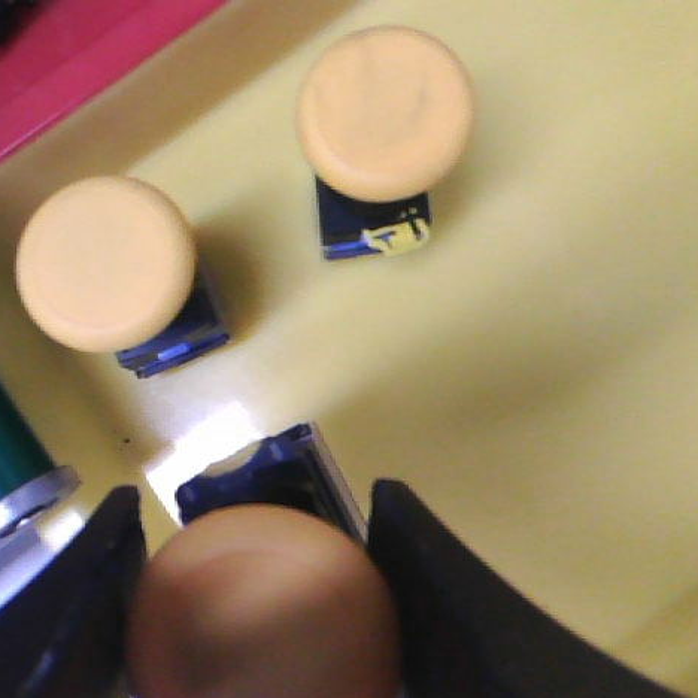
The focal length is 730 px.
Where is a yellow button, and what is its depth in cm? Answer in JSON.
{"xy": [105, 267], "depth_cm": 15.5}
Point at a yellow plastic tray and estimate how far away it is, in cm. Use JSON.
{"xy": [533, 366], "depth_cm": 21.9}
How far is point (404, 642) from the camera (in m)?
0.09
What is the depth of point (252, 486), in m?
0.12
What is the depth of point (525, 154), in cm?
22.6
